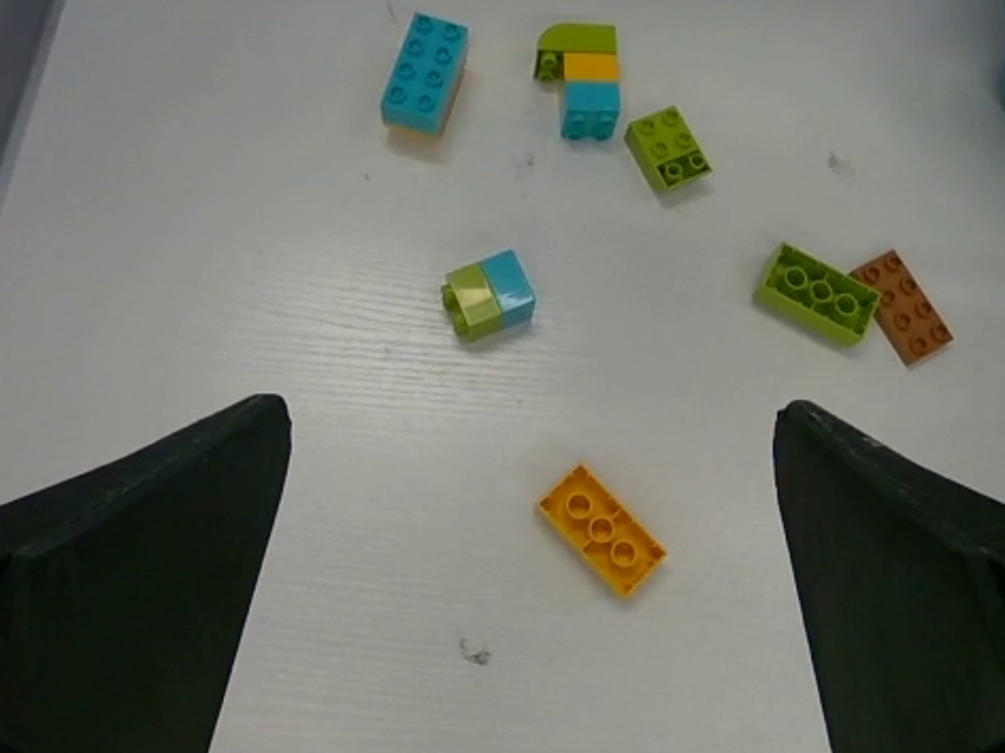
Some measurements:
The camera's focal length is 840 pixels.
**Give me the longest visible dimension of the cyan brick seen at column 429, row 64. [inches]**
2.6in.

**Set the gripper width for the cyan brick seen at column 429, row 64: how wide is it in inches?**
1.4in.

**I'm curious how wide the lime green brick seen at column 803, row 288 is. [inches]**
1.4in.

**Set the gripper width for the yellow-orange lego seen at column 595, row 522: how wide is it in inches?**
1.2in.

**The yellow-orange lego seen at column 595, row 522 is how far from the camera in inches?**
16.5in.

